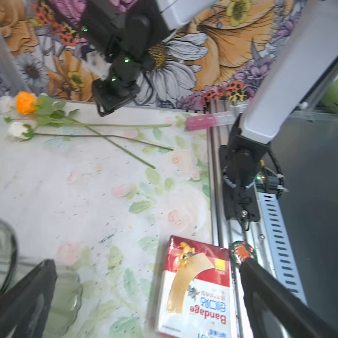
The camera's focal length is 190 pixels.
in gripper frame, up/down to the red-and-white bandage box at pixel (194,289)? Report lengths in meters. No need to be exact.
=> 0.21 metres down
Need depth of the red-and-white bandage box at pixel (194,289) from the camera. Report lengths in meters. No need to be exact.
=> around 0.30 metres
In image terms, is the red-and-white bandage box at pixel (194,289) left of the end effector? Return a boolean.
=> false
